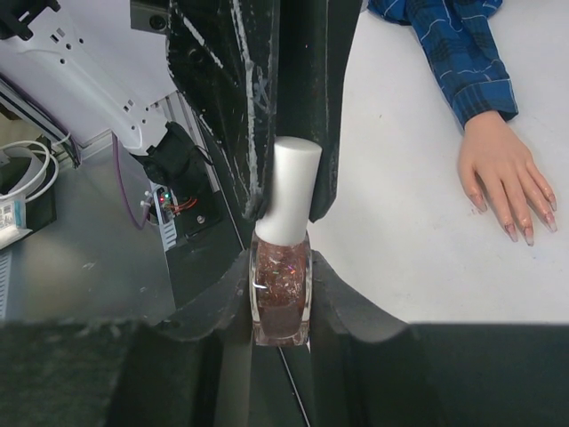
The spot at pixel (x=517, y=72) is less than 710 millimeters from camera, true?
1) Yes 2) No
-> 1
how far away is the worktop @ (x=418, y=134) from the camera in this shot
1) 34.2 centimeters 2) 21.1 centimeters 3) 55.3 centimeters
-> 3
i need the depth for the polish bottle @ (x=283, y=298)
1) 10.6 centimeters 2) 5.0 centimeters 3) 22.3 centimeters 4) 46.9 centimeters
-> 1
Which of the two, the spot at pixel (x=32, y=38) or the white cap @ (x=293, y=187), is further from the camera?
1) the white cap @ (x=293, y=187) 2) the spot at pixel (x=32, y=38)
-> 2
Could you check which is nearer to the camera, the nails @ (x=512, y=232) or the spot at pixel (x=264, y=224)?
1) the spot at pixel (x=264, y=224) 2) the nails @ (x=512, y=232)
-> 1
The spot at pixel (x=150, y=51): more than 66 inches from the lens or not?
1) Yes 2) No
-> 2
